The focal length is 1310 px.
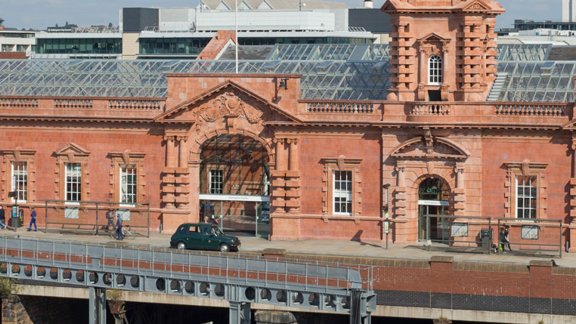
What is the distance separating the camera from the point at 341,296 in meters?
43.0

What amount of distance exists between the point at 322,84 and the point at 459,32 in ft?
32.7

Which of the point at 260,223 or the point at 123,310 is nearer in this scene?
the point at 123,310

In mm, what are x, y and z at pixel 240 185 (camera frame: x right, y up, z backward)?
(-2761, -1350, -75228)

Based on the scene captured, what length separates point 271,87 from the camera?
2625 inches

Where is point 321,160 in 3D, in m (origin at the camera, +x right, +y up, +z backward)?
(1.71, 0.08, -66.31)

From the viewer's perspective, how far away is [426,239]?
214ft

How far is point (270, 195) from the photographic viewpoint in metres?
68.3

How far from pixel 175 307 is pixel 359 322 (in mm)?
22551

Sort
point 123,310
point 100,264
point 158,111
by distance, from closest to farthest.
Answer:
point 100,264, point 123,310, point 158,111

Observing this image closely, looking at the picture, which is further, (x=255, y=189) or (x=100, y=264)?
(x=255, y=189)

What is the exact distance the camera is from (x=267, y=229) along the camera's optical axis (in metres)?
69.3

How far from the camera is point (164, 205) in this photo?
6883 centimetres

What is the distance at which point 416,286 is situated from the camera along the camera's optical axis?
175ft

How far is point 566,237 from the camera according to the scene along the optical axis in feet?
204

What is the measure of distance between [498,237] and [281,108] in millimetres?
12783

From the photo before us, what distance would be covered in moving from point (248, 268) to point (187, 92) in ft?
77.0

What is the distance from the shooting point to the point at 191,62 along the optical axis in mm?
78489

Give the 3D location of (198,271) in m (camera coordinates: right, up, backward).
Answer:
(-3.29, -4.03, -48.05)

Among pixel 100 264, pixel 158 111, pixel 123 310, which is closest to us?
pixel 100 264

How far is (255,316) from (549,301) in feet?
39.1

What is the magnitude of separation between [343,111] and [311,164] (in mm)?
3175
